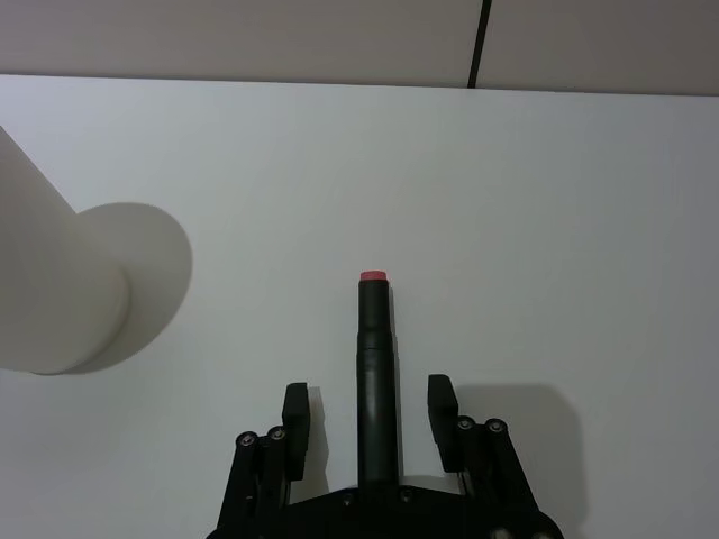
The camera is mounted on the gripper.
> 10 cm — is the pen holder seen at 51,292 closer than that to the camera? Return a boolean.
False
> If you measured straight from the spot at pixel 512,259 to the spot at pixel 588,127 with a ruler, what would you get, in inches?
It's about 3.6 in.
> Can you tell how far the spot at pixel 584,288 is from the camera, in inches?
Roughly 7.7 in from the viewpoint.
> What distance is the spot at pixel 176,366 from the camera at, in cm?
Roughly 19.3 cm from the viewpoint.
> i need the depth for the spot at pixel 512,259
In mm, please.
Its depth is about 203 mm.
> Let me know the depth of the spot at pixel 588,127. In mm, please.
I'd estimate 233 mm.
